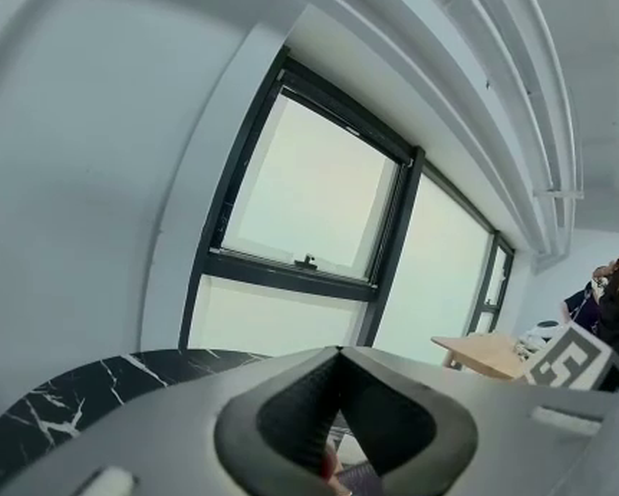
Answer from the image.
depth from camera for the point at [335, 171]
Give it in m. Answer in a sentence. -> The point at [335, 171] appears at a camera distance of 1.005 m.
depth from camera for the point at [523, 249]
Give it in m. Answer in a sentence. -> The point at [523, 249] appears at a camera distance of 2.152 m.
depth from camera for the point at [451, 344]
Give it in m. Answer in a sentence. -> The point at [451, 344] appears at a camera distance of 0.969 m.
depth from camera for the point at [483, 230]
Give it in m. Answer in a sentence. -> The point at [483, 230] appears at a camera distance of 1.823 m.
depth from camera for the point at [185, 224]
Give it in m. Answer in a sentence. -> The point at [185, 224] appears at a camera distance of 0.465 m.
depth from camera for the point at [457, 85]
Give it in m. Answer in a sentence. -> The point at [457, 85] appears at a camera distance of 0.774 m.
